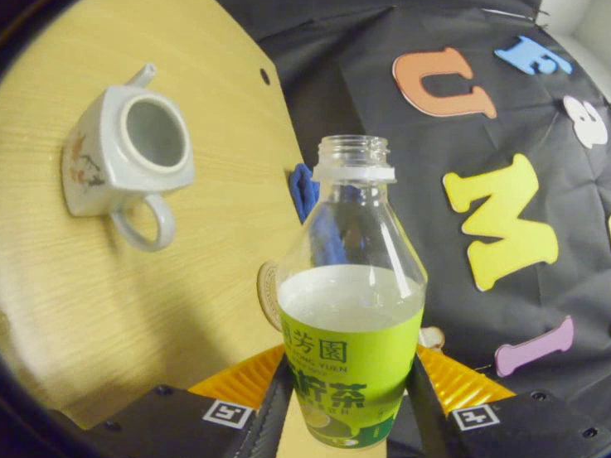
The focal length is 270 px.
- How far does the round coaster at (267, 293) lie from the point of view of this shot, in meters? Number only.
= 0.307
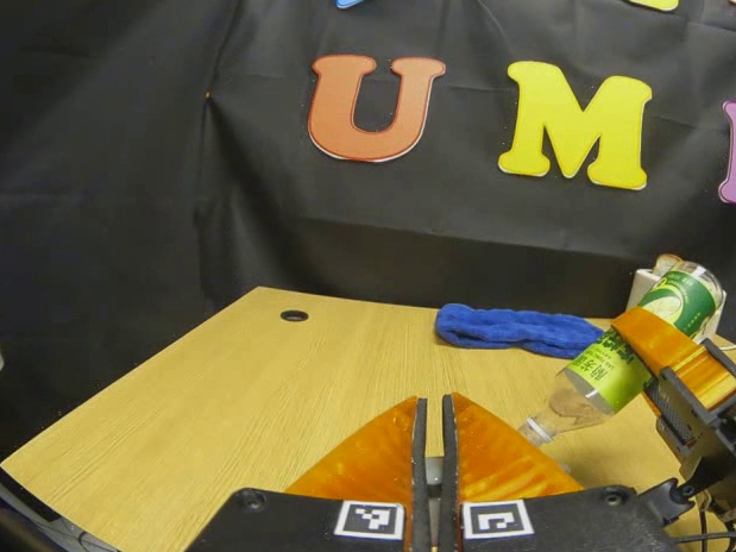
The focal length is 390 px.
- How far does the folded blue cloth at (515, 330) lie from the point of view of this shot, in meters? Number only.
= 0.619
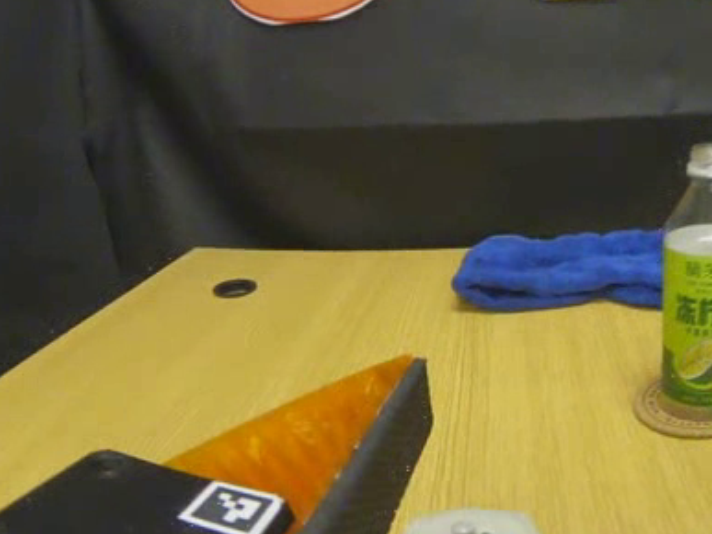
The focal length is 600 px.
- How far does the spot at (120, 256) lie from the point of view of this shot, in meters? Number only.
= 0.922
